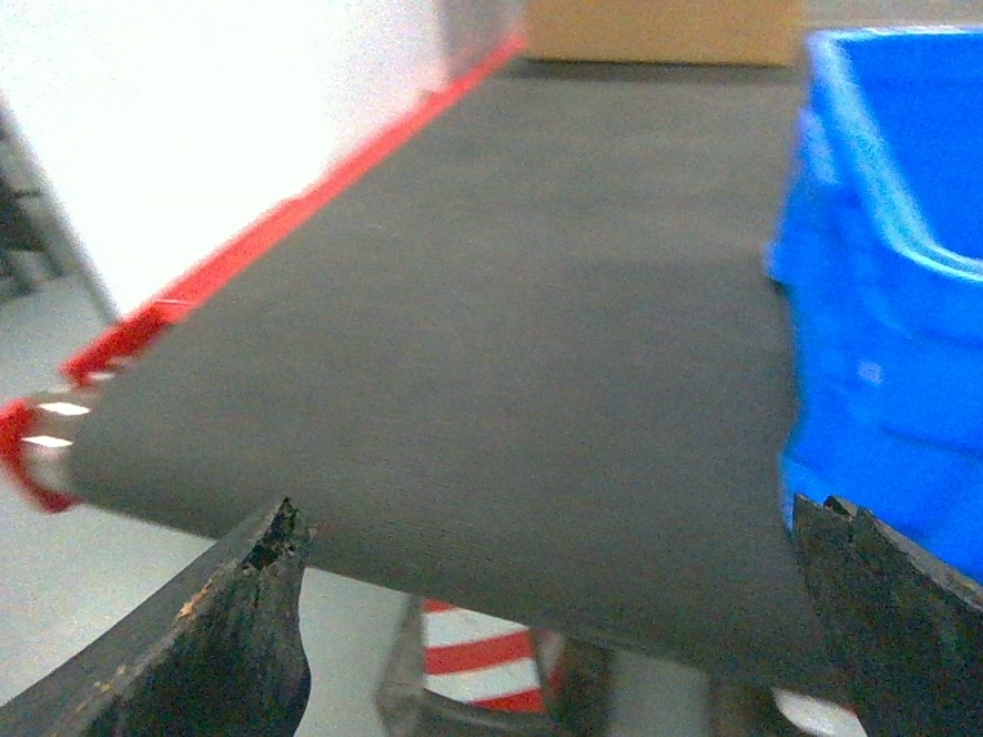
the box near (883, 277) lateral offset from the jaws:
right 12.8 centimetres
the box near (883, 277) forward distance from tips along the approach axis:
13.6 centimetres
